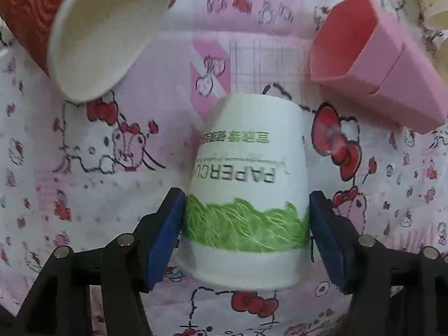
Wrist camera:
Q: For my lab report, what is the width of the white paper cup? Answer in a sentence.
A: The estimated width of the white paper cup is 55 mm.
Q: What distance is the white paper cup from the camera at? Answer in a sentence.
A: Looking through the camera, the white paper cup is about 91 mm away.
